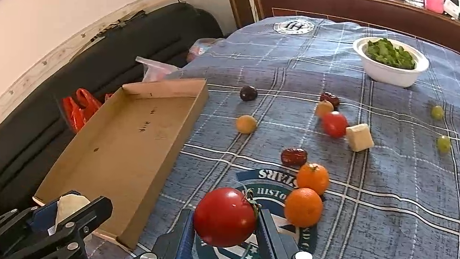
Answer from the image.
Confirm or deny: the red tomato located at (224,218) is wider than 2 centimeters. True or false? True.
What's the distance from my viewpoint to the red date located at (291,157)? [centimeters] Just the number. 24.4
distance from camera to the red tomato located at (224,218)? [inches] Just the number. 4.1
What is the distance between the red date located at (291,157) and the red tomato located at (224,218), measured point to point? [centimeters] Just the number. 16.0
